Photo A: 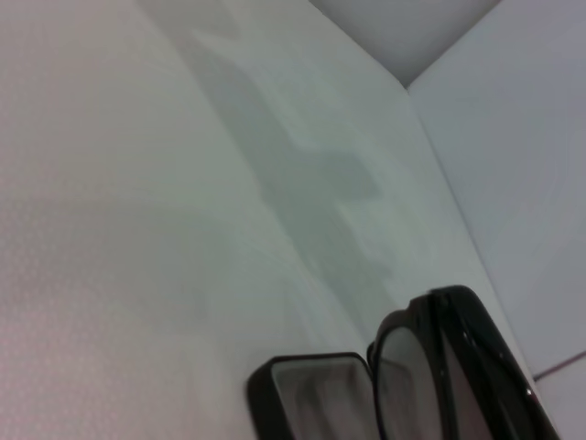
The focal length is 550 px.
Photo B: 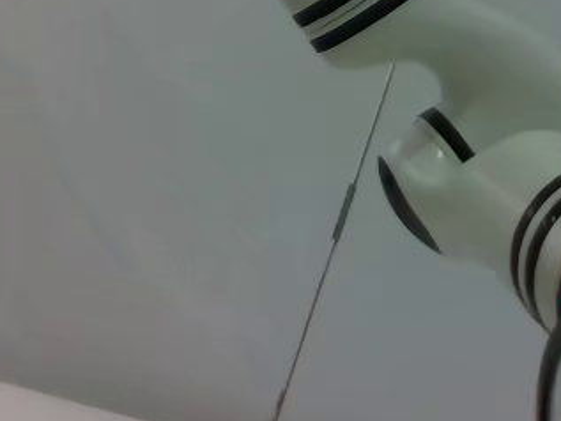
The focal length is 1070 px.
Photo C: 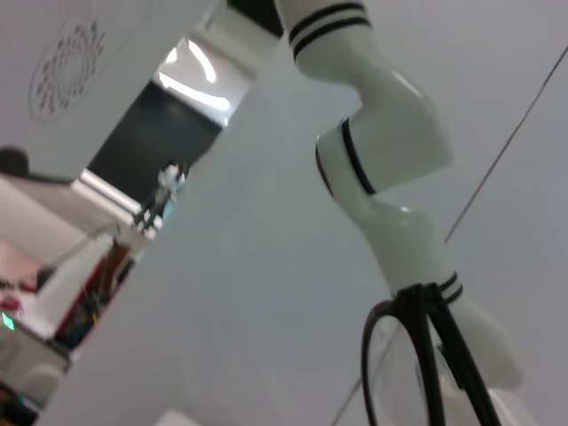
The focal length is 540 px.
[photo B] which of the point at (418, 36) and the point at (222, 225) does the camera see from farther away point at (222, 225)
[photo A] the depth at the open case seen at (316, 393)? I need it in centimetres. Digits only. 19.7
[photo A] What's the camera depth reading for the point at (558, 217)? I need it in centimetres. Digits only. 43.7
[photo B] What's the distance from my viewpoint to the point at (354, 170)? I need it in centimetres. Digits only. 74.3
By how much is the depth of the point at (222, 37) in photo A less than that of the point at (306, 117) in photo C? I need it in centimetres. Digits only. 47.3
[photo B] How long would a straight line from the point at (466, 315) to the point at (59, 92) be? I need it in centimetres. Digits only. 31.9
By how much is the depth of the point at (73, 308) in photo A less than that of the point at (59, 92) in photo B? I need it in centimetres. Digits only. 58.2
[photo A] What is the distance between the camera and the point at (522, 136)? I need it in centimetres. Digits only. 48.8
